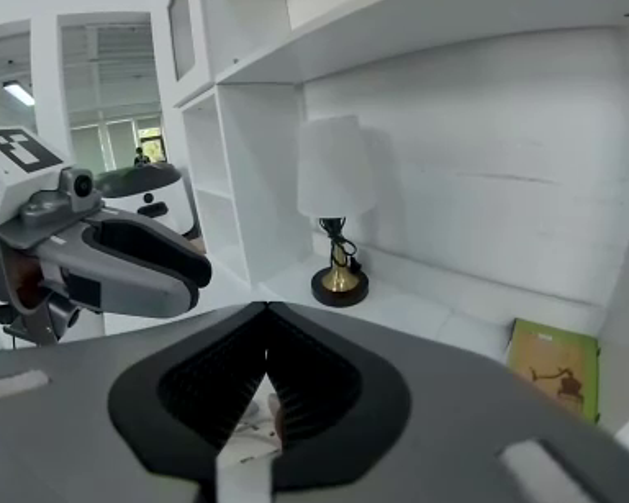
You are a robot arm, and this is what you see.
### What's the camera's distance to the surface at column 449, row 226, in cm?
46.9 cm

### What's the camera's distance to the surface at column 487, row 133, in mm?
350 mm

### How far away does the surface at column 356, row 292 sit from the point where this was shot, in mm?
550 mm

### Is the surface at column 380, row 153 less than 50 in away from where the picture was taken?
Yes

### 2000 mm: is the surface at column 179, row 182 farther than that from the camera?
No

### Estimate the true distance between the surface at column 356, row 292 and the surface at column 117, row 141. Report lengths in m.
4.376 m

